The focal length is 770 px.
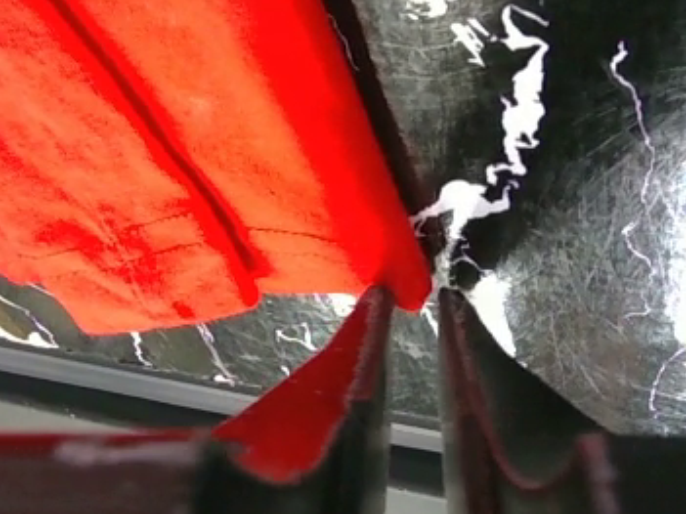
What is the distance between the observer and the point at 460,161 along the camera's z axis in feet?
0.413

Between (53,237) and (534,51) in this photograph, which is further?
(53,237)

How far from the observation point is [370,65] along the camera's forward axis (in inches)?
4.64

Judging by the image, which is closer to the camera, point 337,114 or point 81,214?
point 337,114

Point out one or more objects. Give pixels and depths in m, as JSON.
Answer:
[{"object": "red t-shirt", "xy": [42, 26], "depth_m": 0.120}]

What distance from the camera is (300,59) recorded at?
11.2 centimetres

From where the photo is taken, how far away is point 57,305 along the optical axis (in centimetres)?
22.0

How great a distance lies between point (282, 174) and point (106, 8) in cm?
3.7

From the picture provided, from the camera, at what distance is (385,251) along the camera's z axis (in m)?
0.136

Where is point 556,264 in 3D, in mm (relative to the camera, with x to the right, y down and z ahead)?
(39, 1, 136)

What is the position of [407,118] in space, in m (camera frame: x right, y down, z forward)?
(0.011, -0.023, 0.123)

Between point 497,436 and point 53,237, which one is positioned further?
point 53,237

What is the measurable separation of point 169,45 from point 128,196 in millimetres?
34

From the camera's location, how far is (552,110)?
11.2 cm

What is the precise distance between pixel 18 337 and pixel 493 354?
0.186 metres

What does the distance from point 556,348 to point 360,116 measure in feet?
0.219

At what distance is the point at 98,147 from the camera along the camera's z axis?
13.5 centimetres

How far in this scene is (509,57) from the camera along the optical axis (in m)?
0.107
